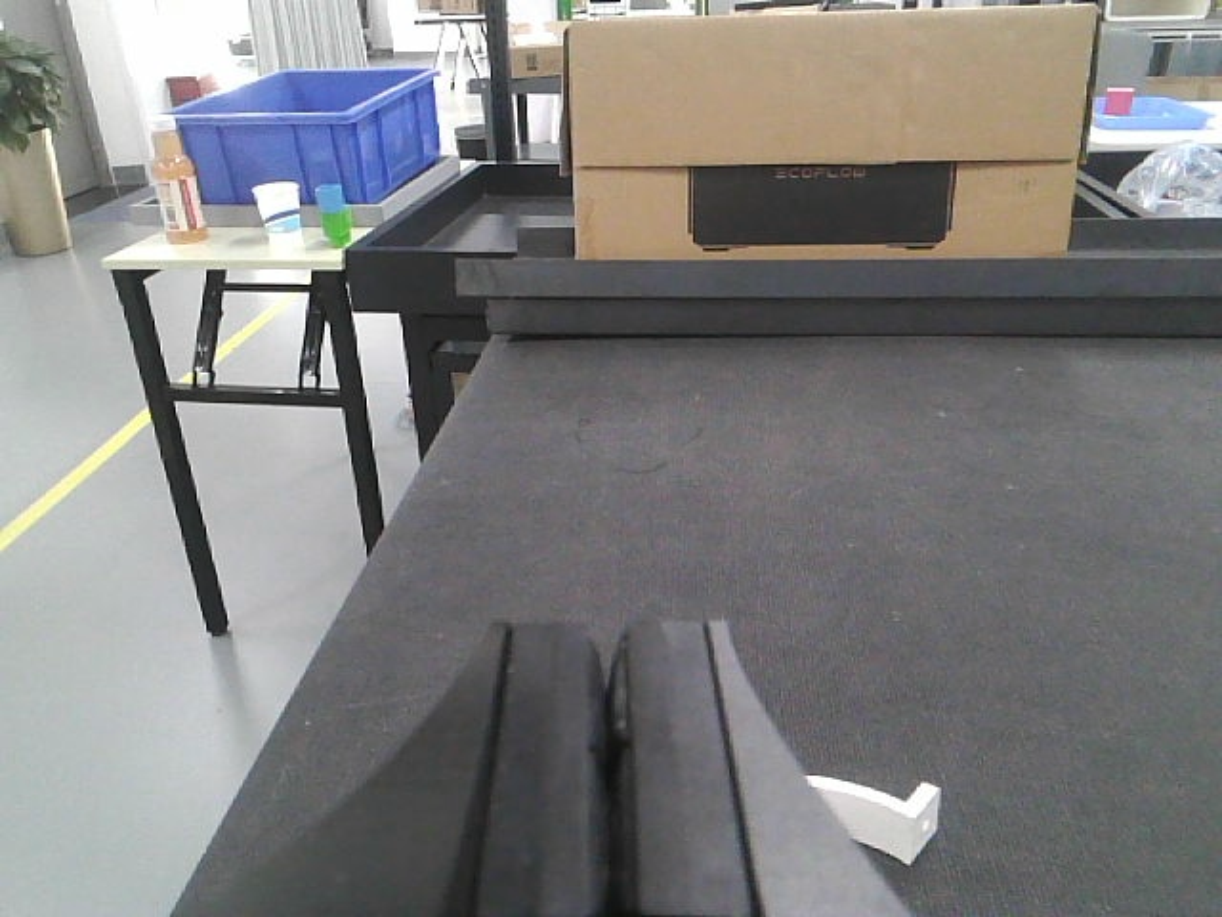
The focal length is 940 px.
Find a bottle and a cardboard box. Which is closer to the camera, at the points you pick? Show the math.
Bottle: at (176, 182), depth ~ 154.1 cm
Cardboard box: at (871, 132), depth ~ 88.2 cm
Compare the depths: 88.2 < 154.1
Closer to the camera: cardboard box
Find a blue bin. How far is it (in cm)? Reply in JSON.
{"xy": [358, 128], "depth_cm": 161.4}
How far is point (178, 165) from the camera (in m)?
1.541
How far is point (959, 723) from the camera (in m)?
0.464
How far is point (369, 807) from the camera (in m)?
0.079
